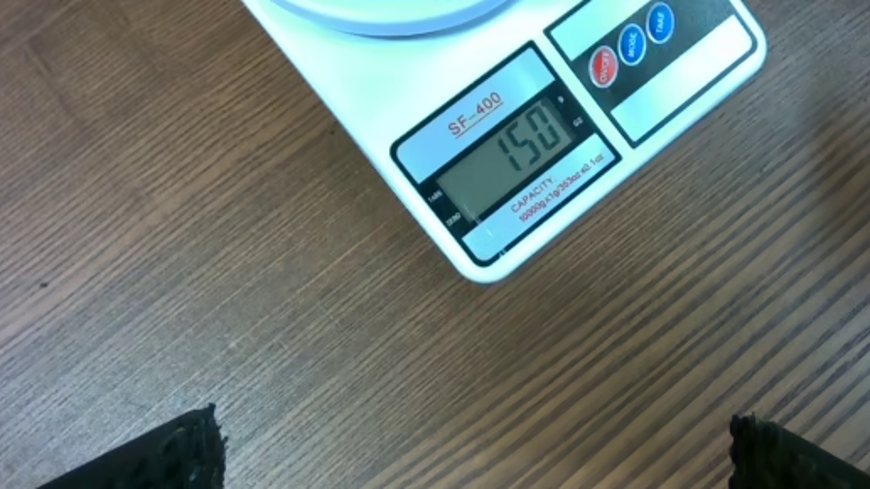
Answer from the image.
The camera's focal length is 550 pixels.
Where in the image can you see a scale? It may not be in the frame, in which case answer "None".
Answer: (658, 48)
